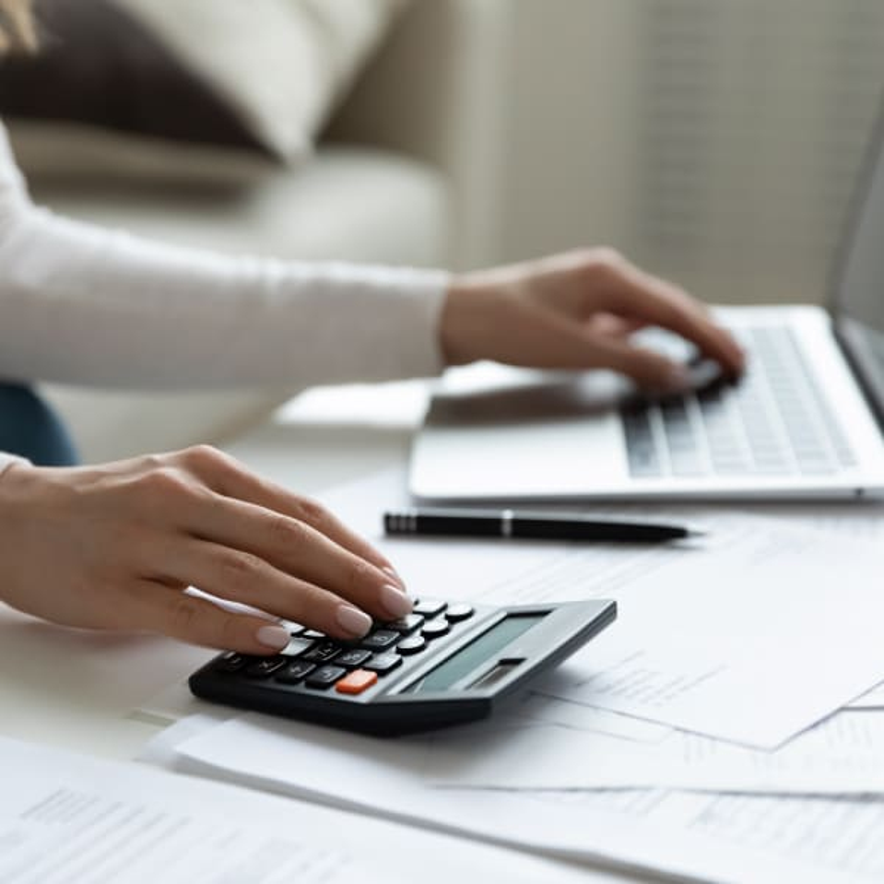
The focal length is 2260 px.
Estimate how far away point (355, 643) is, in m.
0.840
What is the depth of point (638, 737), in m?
0.793
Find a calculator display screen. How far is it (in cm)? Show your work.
Location: (475, 653)
Opposite edges: (410, 693), (545, 615)
Span in pixels = √((545 − 410)² + (693 − 615)²) = 156 px
True span ≈ 5.7 cm
Distance from the camera = focal length × true span ÷ span in pixels = 2260 × 5.7 ÷ 156 = 82.6 cm
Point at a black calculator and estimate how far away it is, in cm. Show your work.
Location: (408, 666)
Opposite edges: (199, 696), (615, 616)
Span in pixels = √((615 − 199)² + (696 − 616)²) = 424 px
True span ≈ 15.4 cm
Distance from the camera = focal length × true span ÷ span in pixels = 2260 × 15.4 ÷ 424 = 82.1 cm
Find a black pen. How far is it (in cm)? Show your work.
Location: (528, 526)
Opposite edges: (383, 520), (699, 532)
Span in pixels = √((699 − 383)² + (532 − 520)²) = 316 px
True span ≈ 14.0 cm
Distance from the camera = focal length × true span ÷ span in pixels = 2260 × 14.0 ÷ 316 = 100.1 cm
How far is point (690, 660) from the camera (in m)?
0.854
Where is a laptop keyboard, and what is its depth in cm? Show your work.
Location: (743, 420)
Opposite edges: (628, 441), (828, 405)
Span in pixels = √((828 − 628)² + (441 − 405)²) = 203 px
True span ≈ 10.3 cm
Distance from the camera = focal length × true span ÷ span in pixels = 2260 × 10.3 ÷ 203 = 114.7 cm
